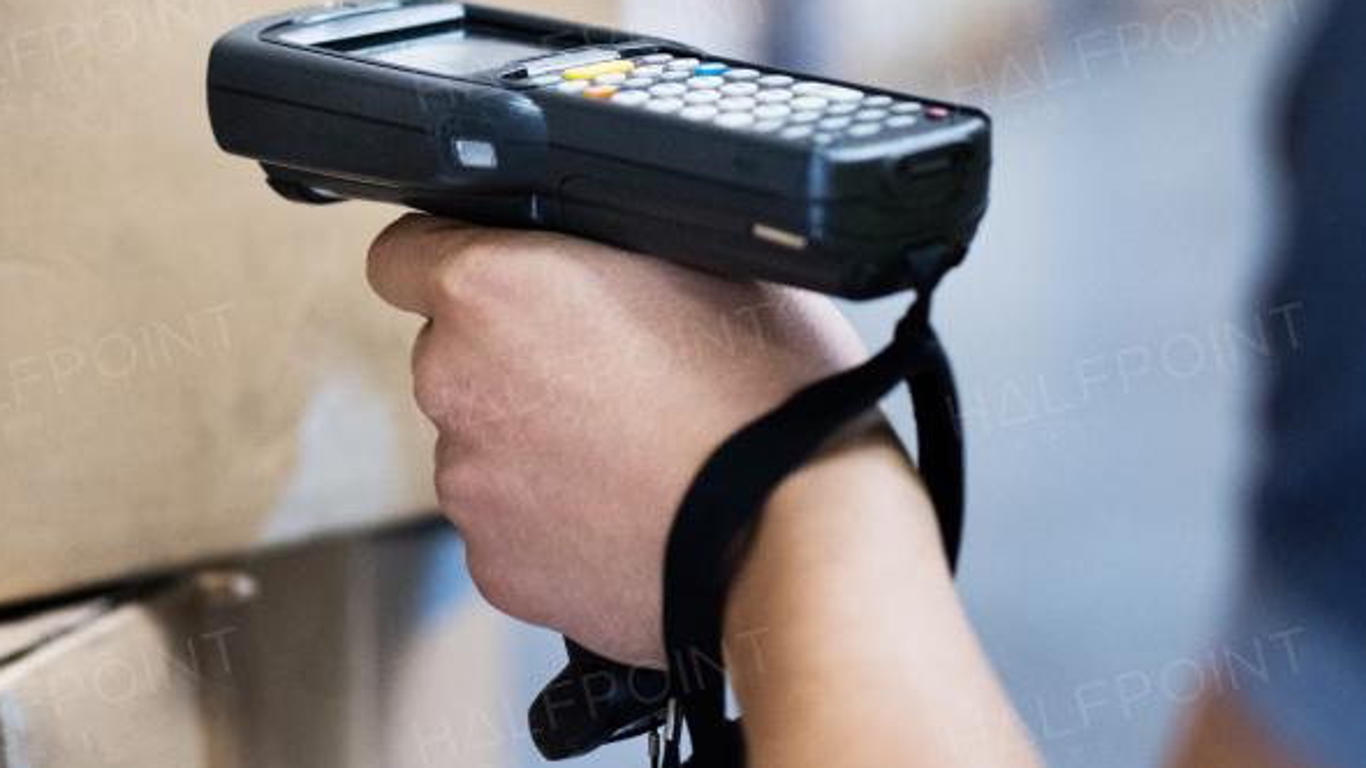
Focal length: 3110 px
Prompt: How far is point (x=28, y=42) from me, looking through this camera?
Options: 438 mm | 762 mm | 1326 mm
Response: 762 mm

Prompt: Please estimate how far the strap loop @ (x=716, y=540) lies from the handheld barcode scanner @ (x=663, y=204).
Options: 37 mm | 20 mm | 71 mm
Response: 71 mm

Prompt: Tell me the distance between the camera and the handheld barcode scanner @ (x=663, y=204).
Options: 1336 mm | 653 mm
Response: 653 mm

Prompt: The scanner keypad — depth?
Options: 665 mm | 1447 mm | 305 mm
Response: 665 mm

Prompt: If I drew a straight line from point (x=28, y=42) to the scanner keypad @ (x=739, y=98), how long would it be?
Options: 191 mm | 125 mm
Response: 191 mm

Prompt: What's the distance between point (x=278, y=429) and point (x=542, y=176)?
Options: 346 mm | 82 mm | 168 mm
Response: 168 mm

